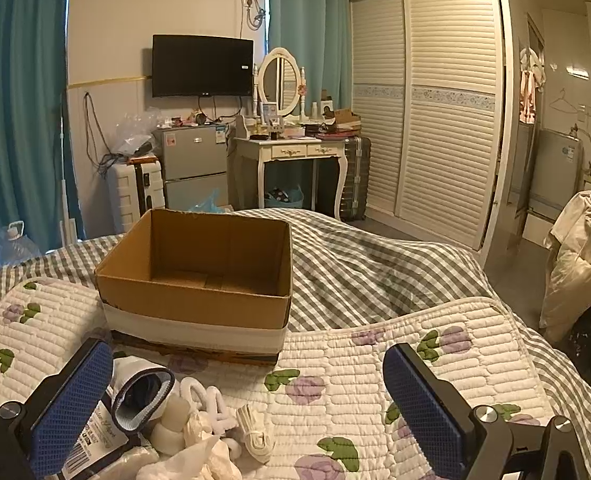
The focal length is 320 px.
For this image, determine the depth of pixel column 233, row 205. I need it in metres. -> 2.27 m
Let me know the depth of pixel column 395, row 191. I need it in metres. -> 2.58 m
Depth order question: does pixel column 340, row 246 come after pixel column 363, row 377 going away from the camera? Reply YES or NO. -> YES
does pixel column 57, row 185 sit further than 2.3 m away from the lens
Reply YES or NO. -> NO
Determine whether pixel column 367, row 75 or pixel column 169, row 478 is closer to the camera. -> pixel column 169, row 478
